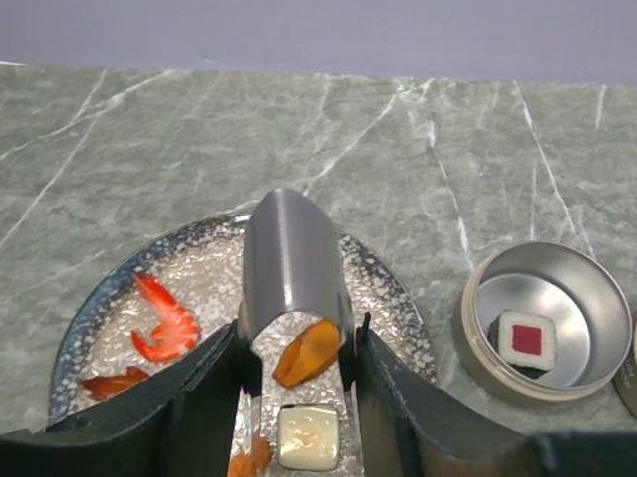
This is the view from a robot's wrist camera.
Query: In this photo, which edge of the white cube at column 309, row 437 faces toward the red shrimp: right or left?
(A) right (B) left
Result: (B) left
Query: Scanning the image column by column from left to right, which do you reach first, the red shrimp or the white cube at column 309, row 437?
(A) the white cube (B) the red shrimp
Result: (B) the red shrimp
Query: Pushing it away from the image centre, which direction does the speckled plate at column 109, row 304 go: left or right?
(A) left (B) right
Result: (A) left
